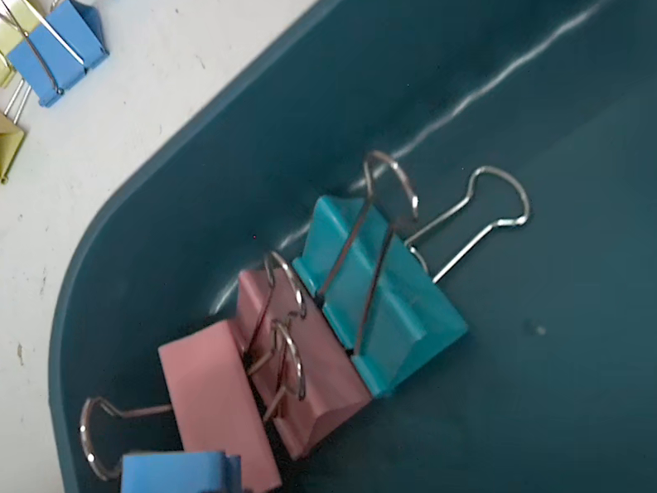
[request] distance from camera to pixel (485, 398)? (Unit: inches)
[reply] About 6.7 inches.
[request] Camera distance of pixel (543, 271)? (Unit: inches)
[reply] About 6.8 inches.
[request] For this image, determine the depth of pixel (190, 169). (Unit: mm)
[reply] About 156 millimetres.
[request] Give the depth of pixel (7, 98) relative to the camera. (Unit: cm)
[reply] About 31.1 centimetres.
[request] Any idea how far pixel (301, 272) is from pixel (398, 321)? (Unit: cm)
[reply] About 3.6 centimetres.
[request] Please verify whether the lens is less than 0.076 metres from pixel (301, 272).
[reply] No.
